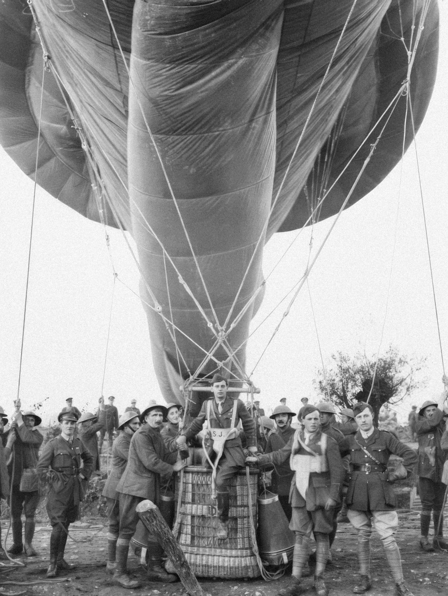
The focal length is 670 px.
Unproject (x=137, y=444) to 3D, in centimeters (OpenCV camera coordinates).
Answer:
(-84, 142, 653)

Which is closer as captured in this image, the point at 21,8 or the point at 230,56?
the point at 230,56

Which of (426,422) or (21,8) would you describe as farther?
(21,8)

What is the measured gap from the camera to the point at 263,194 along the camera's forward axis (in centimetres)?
889

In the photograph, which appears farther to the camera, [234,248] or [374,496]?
[234,248]

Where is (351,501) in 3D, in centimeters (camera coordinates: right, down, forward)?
(115, 183, 605)

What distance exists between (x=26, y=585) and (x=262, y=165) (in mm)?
5402

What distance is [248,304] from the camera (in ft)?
25.5

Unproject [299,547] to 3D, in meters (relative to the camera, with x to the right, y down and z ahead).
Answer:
(0.68, 2.25, 6.07)

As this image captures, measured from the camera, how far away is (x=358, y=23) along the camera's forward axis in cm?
834

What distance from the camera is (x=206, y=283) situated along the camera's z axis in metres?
9.49

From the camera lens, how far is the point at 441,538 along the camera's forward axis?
800cm

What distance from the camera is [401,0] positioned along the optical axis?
995cm

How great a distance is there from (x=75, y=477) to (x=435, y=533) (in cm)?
437

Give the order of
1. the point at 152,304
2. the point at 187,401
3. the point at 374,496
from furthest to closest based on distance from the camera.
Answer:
the point at 152,304 > the point at 187,401 > the point at 374,496

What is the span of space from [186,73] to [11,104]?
5855 millimetres

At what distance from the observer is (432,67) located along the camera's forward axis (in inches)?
456

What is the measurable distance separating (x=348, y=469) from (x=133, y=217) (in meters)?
4.49

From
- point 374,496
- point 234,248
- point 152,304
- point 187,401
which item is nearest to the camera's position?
point 374,496

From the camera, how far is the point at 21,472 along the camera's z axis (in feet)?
27.3

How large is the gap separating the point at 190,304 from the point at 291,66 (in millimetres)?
3668

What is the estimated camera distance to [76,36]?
26.4 ft

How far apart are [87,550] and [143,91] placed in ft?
18.1
